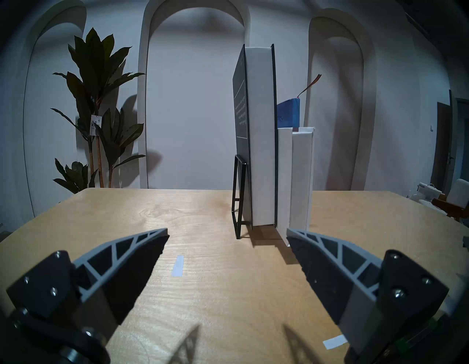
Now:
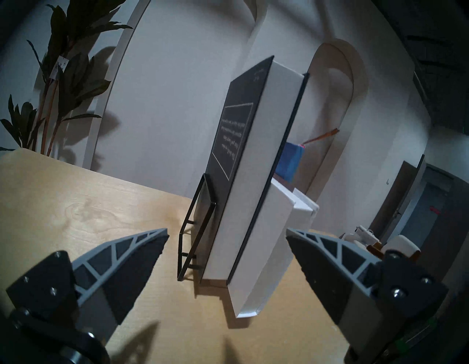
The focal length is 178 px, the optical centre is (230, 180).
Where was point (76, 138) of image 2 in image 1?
[130, 179]
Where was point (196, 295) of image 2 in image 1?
[254, 246]
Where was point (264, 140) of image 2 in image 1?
[260, 101]
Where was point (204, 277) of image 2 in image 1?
[254, 224]
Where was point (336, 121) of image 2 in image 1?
[357, 85]
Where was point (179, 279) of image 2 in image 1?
[237, 238]
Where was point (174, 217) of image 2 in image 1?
[224, 203]
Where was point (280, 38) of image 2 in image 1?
[271, 30]
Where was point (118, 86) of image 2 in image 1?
[151, 125]
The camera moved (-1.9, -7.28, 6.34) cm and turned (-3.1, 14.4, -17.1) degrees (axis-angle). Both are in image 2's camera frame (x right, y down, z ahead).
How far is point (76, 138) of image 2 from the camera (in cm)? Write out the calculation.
In image 1: (130, 179)
Lens distortion: too large to triangulate
Estimated depth ≈ 102.1 cm
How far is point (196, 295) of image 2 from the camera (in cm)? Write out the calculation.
In image 1: (254, 246)
Lens distortion: too large to triangulate
Estimated depth ≈ 24.3 cm
